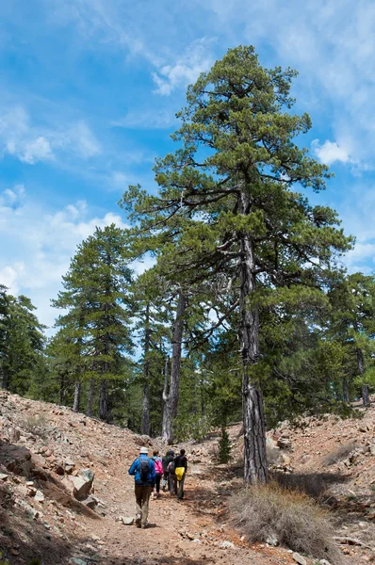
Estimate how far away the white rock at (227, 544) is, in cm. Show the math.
Edges: (218, 545), (234, 545)
Physical size: about 27.6 cm
Apparent size = 234 - 218 = 16 px
Focal length: about 380 px
Distance = focal length * physical size / apparent size = 380 * 27.6 / 16 = 655.5 cm
